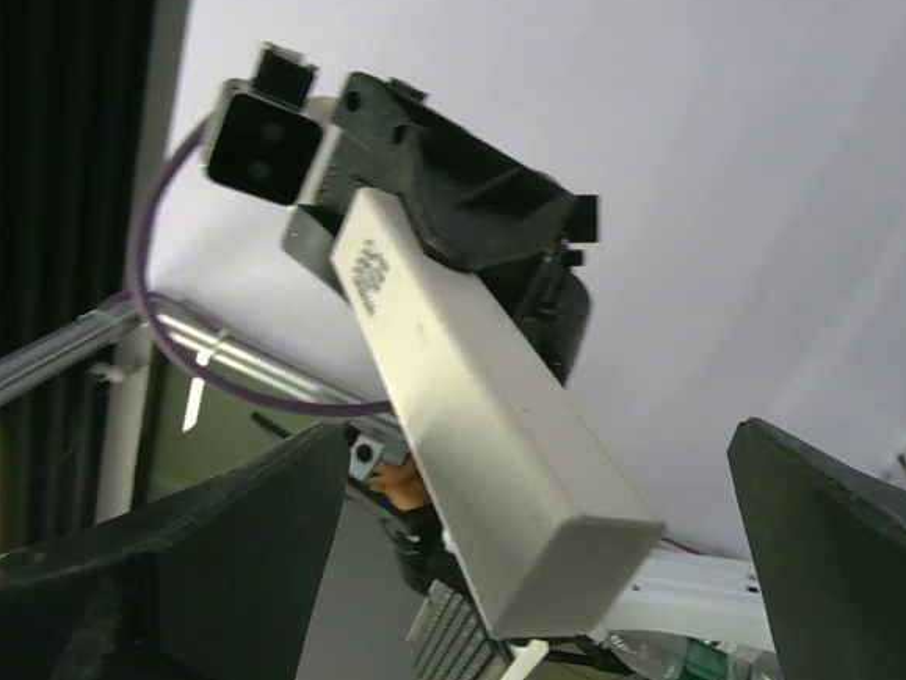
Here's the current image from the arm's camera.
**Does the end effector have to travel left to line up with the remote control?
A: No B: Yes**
B

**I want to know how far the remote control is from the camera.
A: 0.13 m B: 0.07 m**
A

